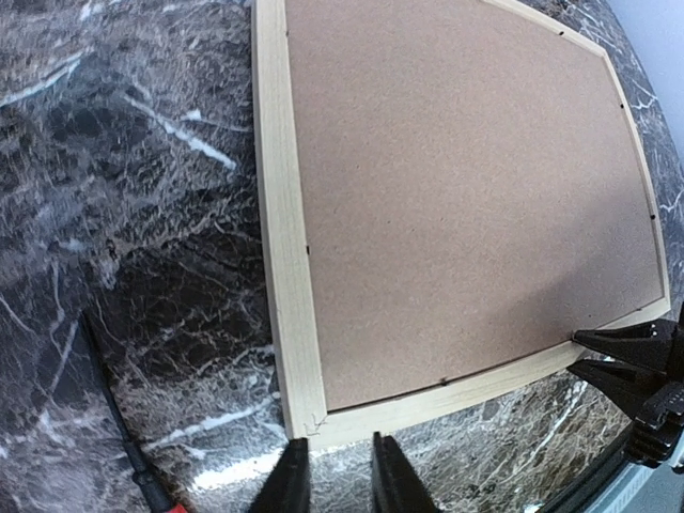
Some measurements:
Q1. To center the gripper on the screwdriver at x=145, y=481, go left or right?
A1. Easy: left.

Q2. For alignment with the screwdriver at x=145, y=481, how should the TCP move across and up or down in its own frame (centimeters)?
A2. It's 9.7 cm to the left and 7.6 cm down.

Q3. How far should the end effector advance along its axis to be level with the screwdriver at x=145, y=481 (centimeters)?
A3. I'd say 2.3 cm.

